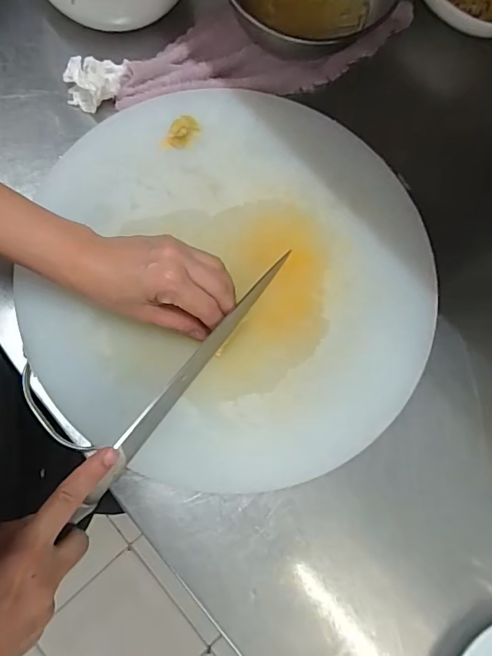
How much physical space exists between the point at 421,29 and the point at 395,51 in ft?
0.10

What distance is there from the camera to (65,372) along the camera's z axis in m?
0.37

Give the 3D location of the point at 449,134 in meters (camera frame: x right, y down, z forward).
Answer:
(0.247, -0.243, 0.609)

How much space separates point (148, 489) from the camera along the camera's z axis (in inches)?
14.89

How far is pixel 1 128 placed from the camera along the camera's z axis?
419 mm

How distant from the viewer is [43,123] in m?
0.43

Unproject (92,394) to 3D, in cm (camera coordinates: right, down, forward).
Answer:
(-12.9, 5.4, 36.7)

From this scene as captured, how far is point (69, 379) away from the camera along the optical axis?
367 millimetres

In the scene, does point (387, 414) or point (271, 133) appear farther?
point (271, 133)

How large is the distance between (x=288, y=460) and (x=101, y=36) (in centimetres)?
46.4

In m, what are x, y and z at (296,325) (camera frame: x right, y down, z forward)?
(0.040, -0.003, 0.413)

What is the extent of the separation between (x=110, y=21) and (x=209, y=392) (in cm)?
38.2

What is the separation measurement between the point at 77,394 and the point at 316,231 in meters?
0.26

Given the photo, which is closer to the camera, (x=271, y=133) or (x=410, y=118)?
(x=271, y=133)

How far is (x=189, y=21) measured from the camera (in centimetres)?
48.0

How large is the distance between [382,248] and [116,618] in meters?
1.12

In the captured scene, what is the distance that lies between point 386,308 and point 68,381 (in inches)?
11.06

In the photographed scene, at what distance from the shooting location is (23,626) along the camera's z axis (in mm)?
252

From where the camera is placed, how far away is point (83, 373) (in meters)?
0.37

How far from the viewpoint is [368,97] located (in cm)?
58.7

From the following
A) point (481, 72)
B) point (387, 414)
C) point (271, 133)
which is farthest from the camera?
point (481, 72)

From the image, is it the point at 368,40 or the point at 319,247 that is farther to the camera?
the point at 368,40

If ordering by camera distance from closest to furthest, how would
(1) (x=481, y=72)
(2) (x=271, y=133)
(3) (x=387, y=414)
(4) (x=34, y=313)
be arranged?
(4) (x=34, y=313)
(3) (x=387, y=414)
(2) (x=271, y=133)
(1) (x=481, y=72)
